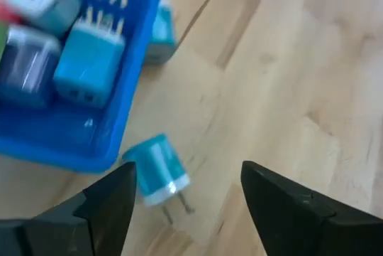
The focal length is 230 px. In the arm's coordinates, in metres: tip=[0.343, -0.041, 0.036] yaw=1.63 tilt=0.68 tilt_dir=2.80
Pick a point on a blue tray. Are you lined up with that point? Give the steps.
Blue tray: pixel (61, 138)
Spot straight below the gripper: (173, 174)
Error right in the image ≈ -0.066 m
Error up in the image ≈ 0.023 m
Image right, in the arm's axes = (cos(yaw), sin(yaw)) = (cos(1.63), sin(1.63)) = (-0.059, 0.998)
Image up, in the arm's axes = (-sin(yaw), cos(yaw)) = (-0.998, -0.059)
Move = error right * image right + error up * image up = -0.066 * (-0.059, 0.998) + 0.023 * (-0.998, -0.059) = (-0.019, -0.067) m
New position = tip + move = (0.343, -0.041) + (-0.019, -0.067) = (0.324, -0.108) m
Distance to move = sqrt((-0.019)^2 + (-0.067)^2) = 0.070 m
Lined up (within 0.02 m)? 0.070 >= 0.02, so no
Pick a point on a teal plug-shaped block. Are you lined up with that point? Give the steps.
Teal plug-shaped block: pixel (152, 169)
Spot straight below the gripper: (173, 174)
Error right in the image ≈ -0.012 m
Error up in the image ≈ 0.003 m
Image right, in the arm's axes = (cos(yaw), sin(yaw)) = (cos(1.63), sin(1.63)) = (-0.059, 0.998)
Image up, in the arm's axes = (-sin(yaw), cos(yaw)) = (-0.998, -0.059)
Move = error right * image right + error up * image up = -0.012 * (-0.059, 0.998) + 0.003 * (-0.998, -0.059) = (-0.002, -0.012) m
New position = tip + move = (0.343, -0.041) + (-0.002, -0.012) = (0.341, -0.053) m
Distance to move = sqrt((-0.002)^2 + (-0.012)^2) = 0.012 m
Lined up (within 0.02 m)? 0.012 < 0.02, so yes
